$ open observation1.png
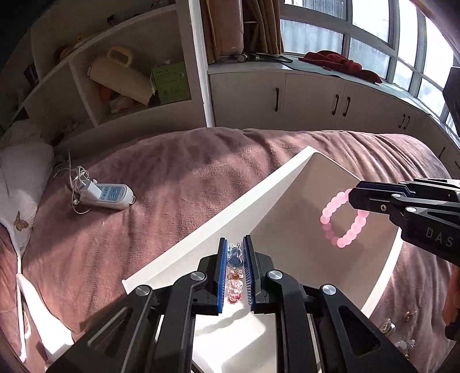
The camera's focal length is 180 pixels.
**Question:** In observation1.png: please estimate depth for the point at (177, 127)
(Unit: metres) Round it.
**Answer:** About 0.49 m.

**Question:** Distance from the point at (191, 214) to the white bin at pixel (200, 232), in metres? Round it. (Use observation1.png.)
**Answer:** About 0.13 m.

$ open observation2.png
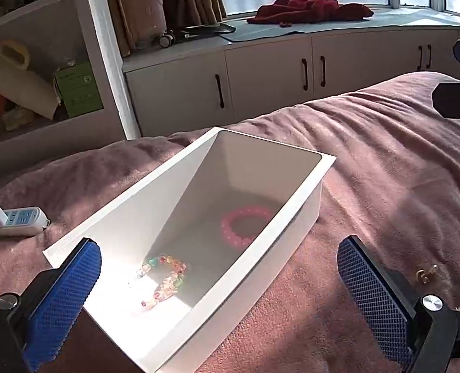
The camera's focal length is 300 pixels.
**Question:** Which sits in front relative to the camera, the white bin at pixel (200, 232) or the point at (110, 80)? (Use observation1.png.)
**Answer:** The white bin at pixel (200, 232).

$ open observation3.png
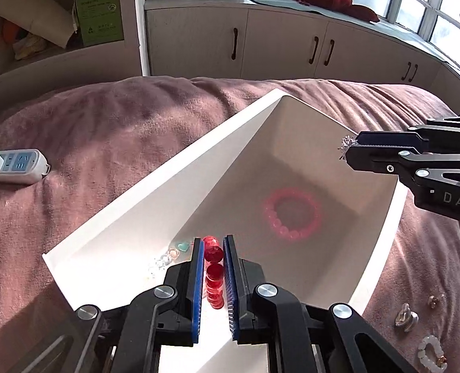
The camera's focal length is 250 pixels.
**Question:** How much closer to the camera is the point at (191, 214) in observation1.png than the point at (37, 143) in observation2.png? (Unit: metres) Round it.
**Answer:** 0.35 m.

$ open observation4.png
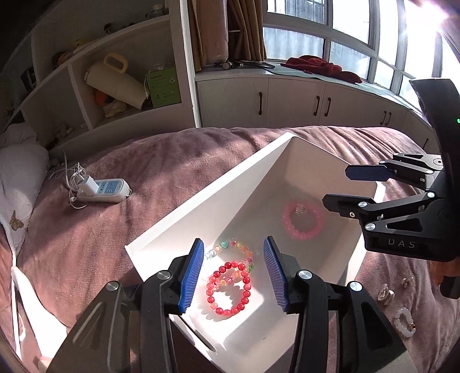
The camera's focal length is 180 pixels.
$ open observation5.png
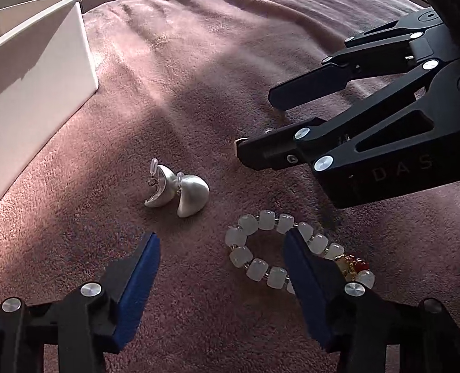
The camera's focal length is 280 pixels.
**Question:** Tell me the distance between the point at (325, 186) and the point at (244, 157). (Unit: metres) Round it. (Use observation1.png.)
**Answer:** About 0.18 m.

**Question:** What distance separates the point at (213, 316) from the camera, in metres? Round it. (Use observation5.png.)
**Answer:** About 0.12 m.

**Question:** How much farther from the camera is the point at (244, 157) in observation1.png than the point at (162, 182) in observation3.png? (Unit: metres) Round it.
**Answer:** 0.18 m.

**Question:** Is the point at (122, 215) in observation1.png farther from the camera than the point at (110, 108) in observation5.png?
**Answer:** Yes.

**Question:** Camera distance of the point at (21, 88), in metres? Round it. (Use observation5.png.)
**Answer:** About 0.15 m.

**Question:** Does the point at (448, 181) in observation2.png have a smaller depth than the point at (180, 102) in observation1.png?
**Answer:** Yes.

